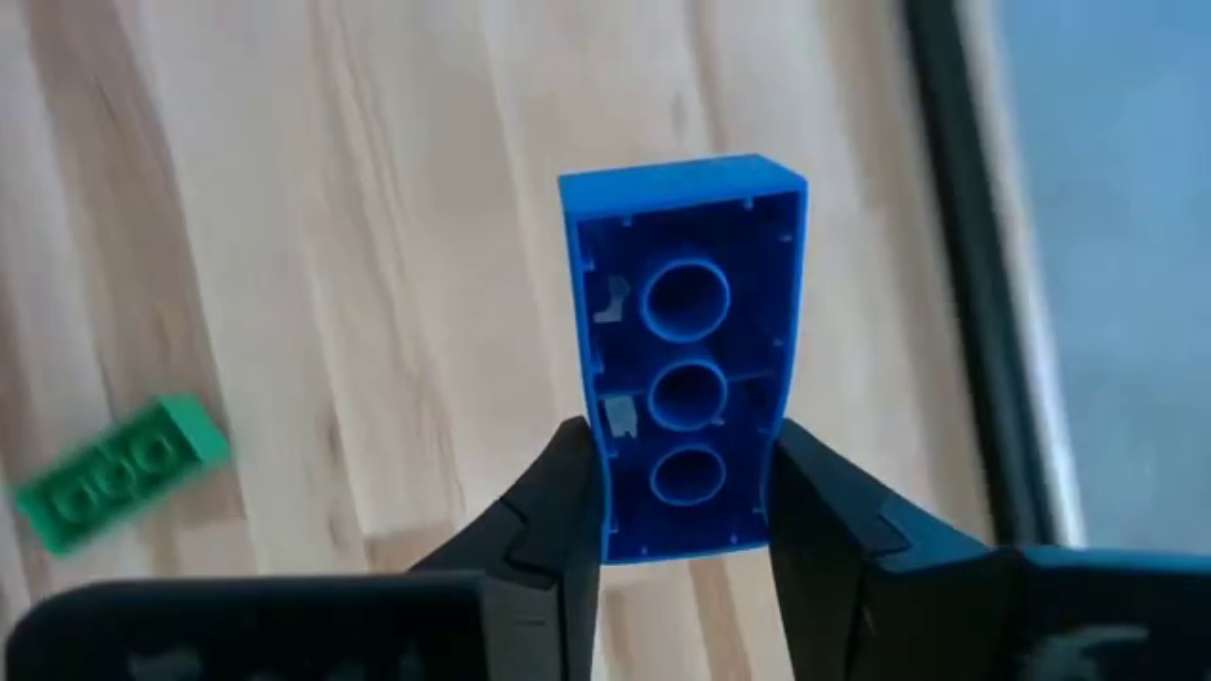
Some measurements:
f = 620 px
(1) If I drag the green block at x=116, y=473 straight away from the blue block at x=687, y=233, which way does it move in the image, right or left?
A: left
B: right
Solution: A: left
(2) Suppose both were swapped for identical balls at the same spots. Which ball would appear larger, the blue block at x=687, y=233 or the green block at x=116, y=473?
A: the green block
B: the blue block
Solution: B: the blue block
(3) If someone pokes the left side of the blue block at x=687, y=233 from the camera's perspective, does it slide farther or closer with respect to the green block at x=116, y=473?
A: closer
B: farther
Solution: B: farther
(4) If you slide a sheet of paper down over the printed photo from its top edge, which of the blue block at x=687, y=233 or the green block at x=116, y=473 gets hidden first?
A: the green block
B: the blue block
Solution: B: the blue block
